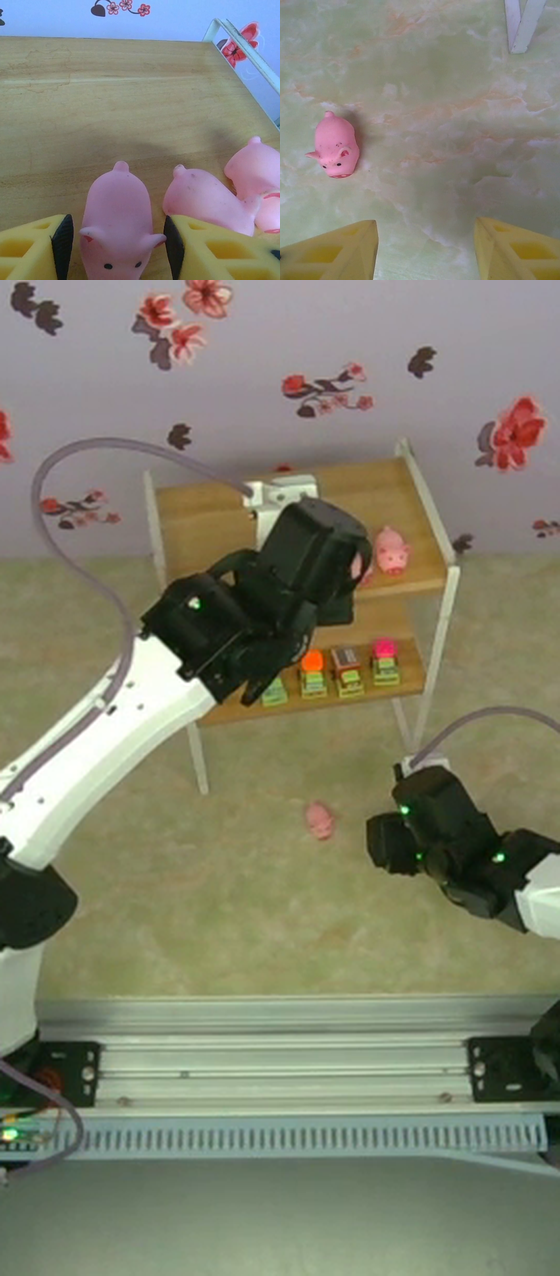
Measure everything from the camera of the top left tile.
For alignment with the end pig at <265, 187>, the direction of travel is right.
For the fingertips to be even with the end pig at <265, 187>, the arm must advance 1.8 cm.
